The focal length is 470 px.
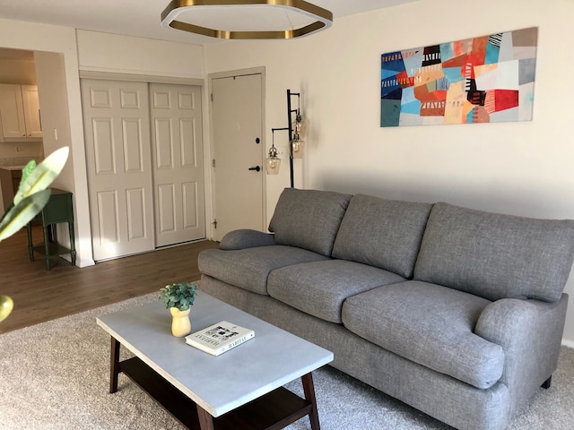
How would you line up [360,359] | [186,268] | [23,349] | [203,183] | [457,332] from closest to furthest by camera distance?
1. [457,332]
2. [360,359]
3. [23,349]
4. [186,268]
5. [203,183]

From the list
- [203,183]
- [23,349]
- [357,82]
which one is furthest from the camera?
[203,183]

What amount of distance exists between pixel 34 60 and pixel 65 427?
15.3 ft

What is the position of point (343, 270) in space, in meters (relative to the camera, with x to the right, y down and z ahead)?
(0.34, 0.33, 2.82)

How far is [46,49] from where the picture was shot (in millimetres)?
4312

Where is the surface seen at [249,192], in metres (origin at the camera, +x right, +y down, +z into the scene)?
(-0.41, -0.25, 5.18)

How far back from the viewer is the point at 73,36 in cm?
443

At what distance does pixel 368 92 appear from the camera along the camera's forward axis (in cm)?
387

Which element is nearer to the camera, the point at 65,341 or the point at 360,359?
the point at 360,359

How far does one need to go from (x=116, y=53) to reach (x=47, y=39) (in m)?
0.66

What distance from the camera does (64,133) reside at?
4.68 meters

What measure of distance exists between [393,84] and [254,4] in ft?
6.72

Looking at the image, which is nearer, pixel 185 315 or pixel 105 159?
pixel 185 315

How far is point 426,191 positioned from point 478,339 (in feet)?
5.92

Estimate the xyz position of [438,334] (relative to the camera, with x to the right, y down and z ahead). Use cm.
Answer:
(65, 51, 203)

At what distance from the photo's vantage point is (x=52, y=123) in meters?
4.88

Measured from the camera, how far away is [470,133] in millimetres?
3295

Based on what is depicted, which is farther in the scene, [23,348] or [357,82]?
[357,82]

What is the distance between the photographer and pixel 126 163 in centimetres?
504

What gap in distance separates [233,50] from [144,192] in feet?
5.95

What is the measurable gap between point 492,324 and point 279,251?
1.64 m

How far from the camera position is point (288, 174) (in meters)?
4.70

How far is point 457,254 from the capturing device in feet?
8.34
